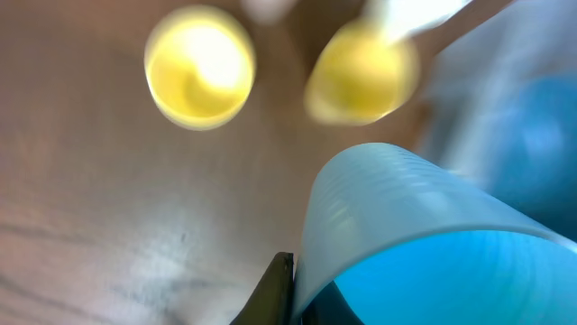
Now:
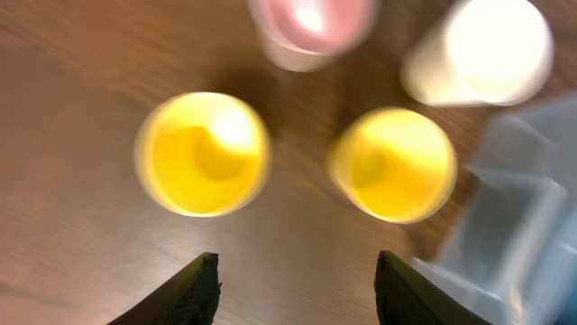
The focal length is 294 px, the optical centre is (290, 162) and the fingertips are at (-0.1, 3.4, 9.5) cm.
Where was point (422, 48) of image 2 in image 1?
out of view
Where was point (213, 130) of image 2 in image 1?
[200, 71]
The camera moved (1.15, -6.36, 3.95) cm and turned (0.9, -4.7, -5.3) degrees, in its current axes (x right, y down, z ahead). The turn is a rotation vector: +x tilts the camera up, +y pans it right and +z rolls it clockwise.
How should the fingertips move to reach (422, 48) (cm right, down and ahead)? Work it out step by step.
In image 1: out of view, so can't triangulate
Depth by eye ≈ 25.0 cm
Right of the camera = (x - centre x) · depth / focal length = (422 - 290) · 25.0 / 294 = 11.2 cm
Down from the camera = (y - centre y) · depth / focal length = (48 - 162) · 25.0 / 294 = -9.7 cm
From the fingertips = (right, down, depth) - fingertips = (11.2, -9.7, 25.0) - (-0.1, 3.4, 9.5) = (11.3, -13.1, 15.5) cm
Is that point where the fingertips would close? no
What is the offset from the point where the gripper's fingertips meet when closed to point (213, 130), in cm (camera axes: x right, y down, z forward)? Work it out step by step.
In image 1: (200, 71)
Lens distortion: small
With the camera's turn undone = (200, 71) rotated by (-0.9, 4.7, 5.3) degrees = (234, 71)
Parallax in y = 71 - 130 = -59 px
Pixels from centre = 71 - 162 = -91 px
Depth = (focal length · move down - pixels from centre · move ahead) / parallax = (294 · (-6.36) - (-91) · 3.95) / (-59) = (-1869.84 - (-359.45)) / (-59) = -1510.39 / (-59) = 25.6 cm
Right of the camera = (x - centre x) · depth / focal length = (213 - 290) · 25.6 / 294 = -6.7 cm
Down from the camera = (y - centre y) · depth / focal length = (130 - 162) · 25.6 / 294 = -2.8 cm
From the fingertips = (right, down, depth) - fingertips = (-6.7, -2.8, 25.6) - (-0.1, 3.4, 9.5) = (-6.6, -6.2, 16.1) cm
Is that point where the fingertips would close? no
